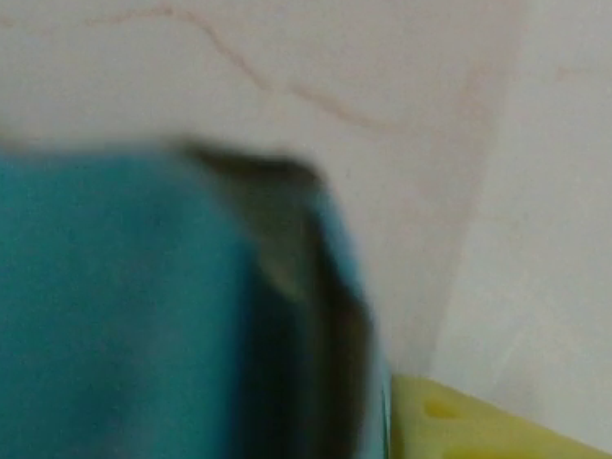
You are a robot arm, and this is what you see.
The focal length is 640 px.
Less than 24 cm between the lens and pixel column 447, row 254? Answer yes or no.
Yes

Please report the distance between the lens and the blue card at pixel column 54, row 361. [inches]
6.1 in

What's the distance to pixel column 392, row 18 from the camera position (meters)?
0.164 m

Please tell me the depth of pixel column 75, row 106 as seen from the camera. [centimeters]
17.4 cm

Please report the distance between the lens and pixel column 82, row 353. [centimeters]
15.5 cm

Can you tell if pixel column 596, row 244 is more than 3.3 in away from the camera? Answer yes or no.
Yes

